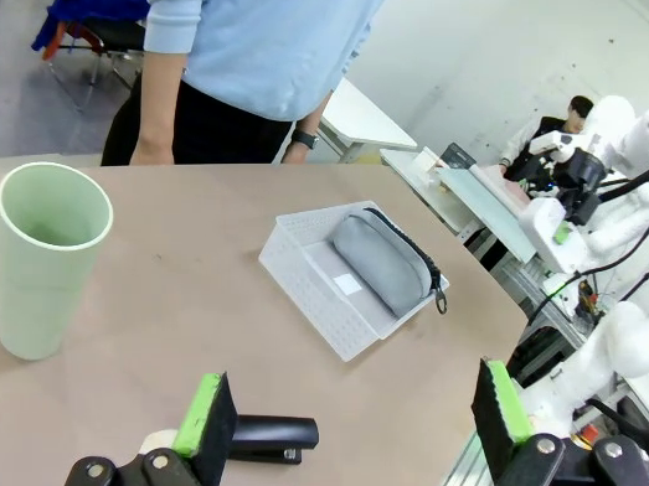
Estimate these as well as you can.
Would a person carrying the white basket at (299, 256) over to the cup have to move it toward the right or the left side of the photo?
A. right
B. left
B.
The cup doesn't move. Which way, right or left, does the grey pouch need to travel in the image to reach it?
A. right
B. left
B.
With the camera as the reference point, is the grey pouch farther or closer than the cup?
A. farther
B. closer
A.
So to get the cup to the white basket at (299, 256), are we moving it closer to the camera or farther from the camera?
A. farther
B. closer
A.
